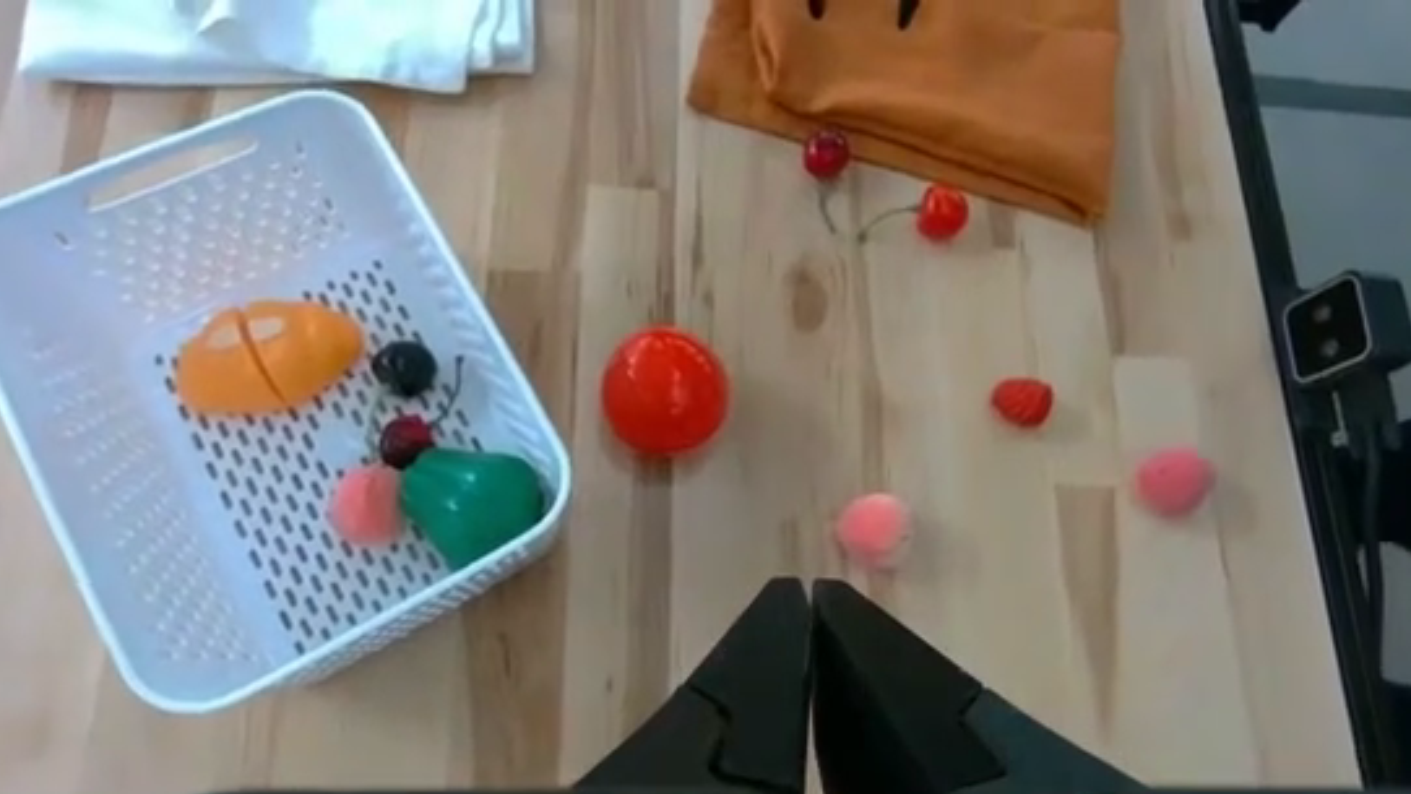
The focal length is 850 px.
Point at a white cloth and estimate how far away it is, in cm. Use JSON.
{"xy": [412, 42], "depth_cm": 41.2}
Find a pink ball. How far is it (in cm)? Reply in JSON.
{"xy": [1175, 472], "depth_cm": 39.3}
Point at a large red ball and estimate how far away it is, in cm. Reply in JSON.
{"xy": [667, 378], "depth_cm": 35.1}
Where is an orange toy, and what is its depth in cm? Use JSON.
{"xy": [274, 350], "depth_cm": 33.8}
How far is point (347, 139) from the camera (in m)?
0.331
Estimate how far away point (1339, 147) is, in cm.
156.9
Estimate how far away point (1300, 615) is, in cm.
40.4
